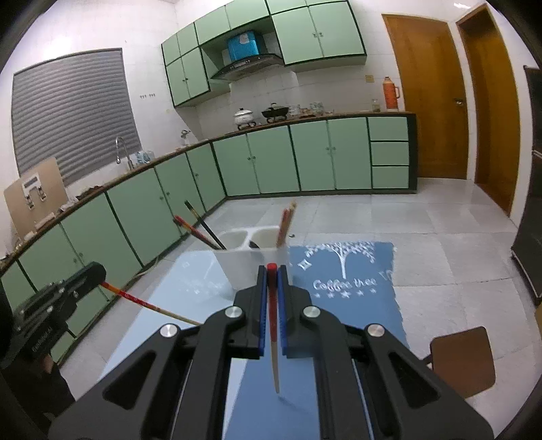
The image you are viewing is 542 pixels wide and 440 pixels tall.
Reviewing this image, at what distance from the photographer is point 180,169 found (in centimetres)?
181.5

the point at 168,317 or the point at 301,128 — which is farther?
the point at 301,128

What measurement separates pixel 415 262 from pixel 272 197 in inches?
63.83

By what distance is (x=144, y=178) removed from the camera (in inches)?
56.60

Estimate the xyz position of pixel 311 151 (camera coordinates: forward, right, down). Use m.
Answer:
(1.880, 0.378, -0.664)

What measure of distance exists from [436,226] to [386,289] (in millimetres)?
1309

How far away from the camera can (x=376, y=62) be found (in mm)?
1540

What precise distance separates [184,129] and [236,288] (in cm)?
267.0

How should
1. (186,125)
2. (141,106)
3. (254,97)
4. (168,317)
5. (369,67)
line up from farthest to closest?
(186,125)
(254,97)
(141,106)
(369,67)
(168,317)

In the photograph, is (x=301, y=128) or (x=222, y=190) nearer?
(x=301, y=128)

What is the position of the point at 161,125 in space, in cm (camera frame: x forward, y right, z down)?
(210.3, -135.4, -118.0)

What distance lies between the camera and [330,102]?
2001 millimetres

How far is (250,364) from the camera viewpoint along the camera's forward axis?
0.940ft

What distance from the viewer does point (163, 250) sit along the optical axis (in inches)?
64.71

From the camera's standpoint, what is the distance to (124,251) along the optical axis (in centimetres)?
130.2

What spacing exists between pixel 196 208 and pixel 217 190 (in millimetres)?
431

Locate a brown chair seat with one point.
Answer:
(464, 358)

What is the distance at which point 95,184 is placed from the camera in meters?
1.415
